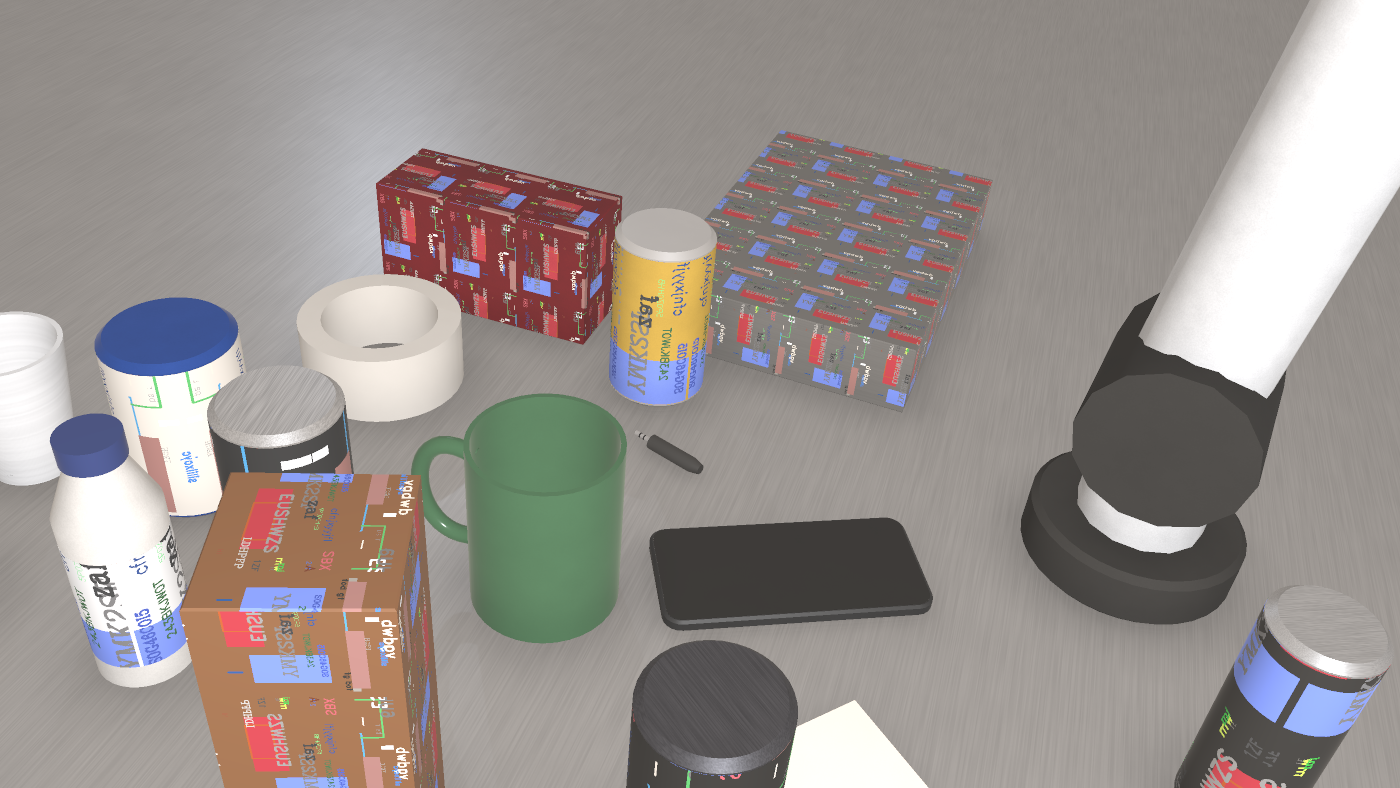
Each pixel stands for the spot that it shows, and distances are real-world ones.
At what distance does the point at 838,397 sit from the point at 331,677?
1.634 ft

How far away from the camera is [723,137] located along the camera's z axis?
118.1 cm

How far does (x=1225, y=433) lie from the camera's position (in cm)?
61.4

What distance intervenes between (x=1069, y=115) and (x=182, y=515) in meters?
0.993

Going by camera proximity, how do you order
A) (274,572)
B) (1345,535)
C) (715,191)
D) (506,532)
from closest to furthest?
(274,572) < (506,532) < (1345,535) < (715,191)

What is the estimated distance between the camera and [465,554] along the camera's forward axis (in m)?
0.696

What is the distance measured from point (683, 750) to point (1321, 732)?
0.284m

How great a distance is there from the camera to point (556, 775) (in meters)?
0.582

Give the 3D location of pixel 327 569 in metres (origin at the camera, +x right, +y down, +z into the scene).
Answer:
(-0.127, 0.060, 0.410)

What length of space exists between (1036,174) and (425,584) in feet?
2.855

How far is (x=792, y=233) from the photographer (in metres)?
0.926

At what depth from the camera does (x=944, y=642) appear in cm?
67.1

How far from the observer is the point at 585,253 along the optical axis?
0.829m

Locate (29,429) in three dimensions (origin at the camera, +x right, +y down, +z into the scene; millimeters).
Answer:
(-384, 20, 687)

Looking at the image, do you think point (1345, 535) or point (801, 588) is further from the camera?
point (1345, 535)

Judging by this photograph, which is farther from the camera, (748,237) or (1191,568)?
(748,237)

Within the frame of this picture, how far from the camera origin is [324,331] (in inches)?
30.71
